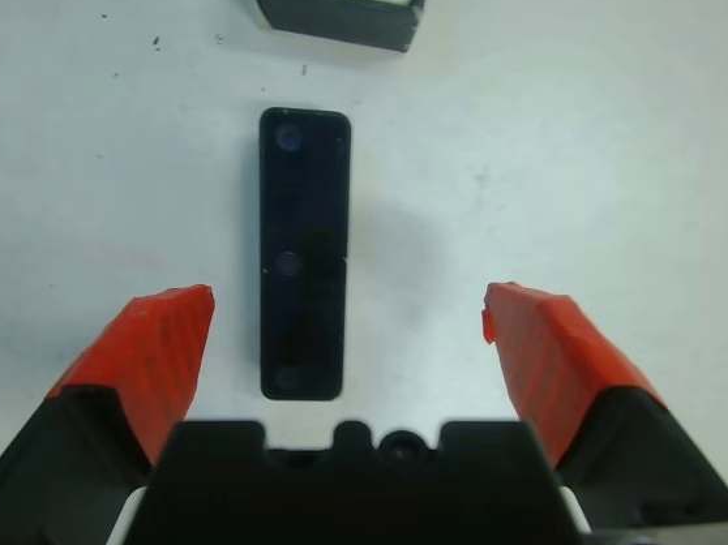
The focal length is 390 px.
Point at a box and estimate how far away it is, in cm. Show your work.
Pixel: (338, 14)
Endpoints: (268, 22), (419, 22)
Span in the image = 419 − 268 = 151 px
Physical span ≈ 4.6 cm
Depth = focal length × physical span ÷ span in the image = 390 × 4.6 ÷ 151 = 11.9 cm
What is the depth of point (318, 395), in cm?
13.0
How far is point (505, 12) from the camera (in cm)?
12.2
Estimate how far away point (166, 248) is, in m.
0.13
